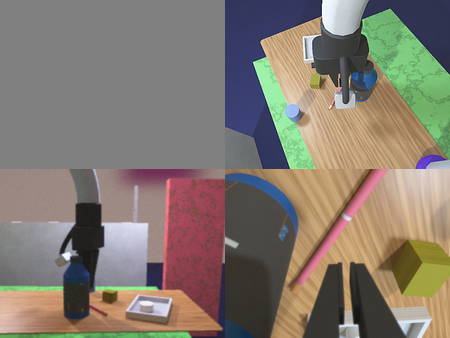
In the comparison between pixel (426,319) and pixel (409,192), the closer to the camera is pixel (409,192).
The range from the camera to the pen at (340,225) is 121 mm.
In terms of distance to the camera, between pixel (423,241) and pixel (297,171) the larger belongs to pixel (423,241).
